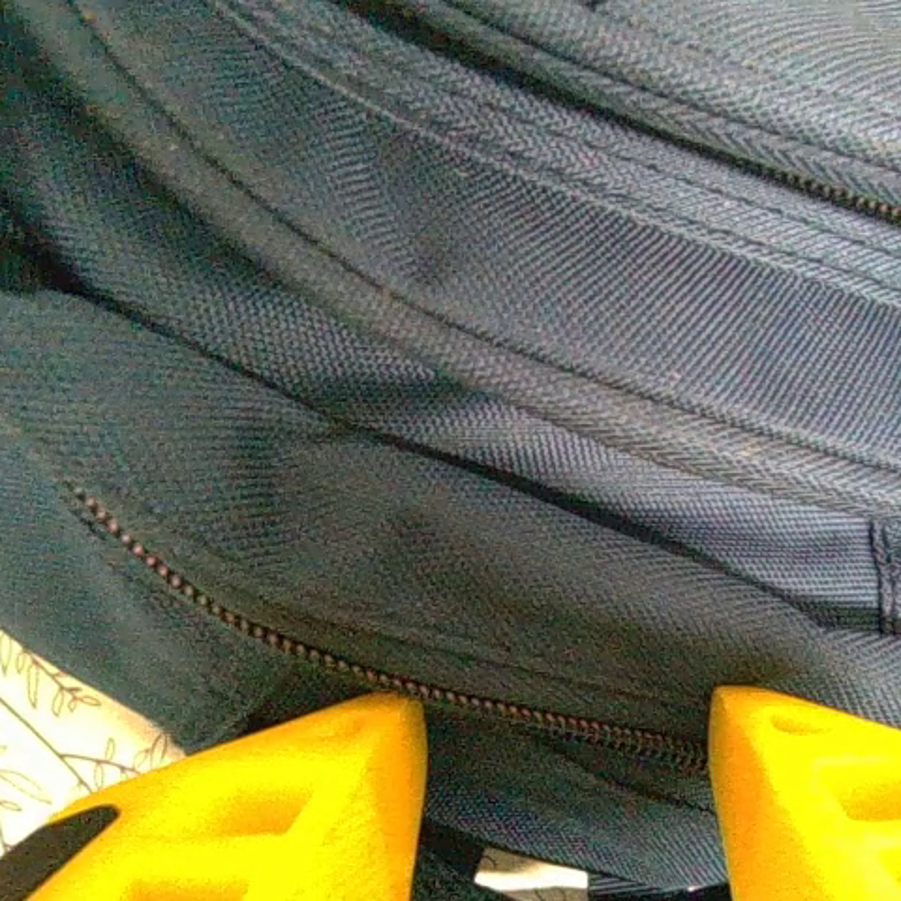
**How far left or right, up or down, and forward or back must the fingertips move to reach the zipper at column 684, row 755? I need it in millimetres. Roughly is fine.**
right: 15 mm, down: 6 mm, back: 0 mm

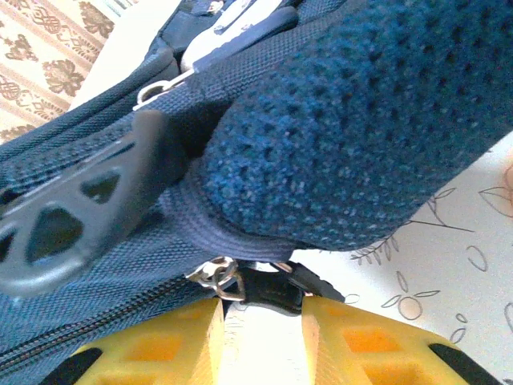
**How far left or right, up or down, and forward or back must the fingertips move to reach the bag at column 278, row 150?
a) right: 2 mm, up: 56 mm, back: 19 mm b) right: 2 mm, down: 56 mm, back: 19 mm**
a)

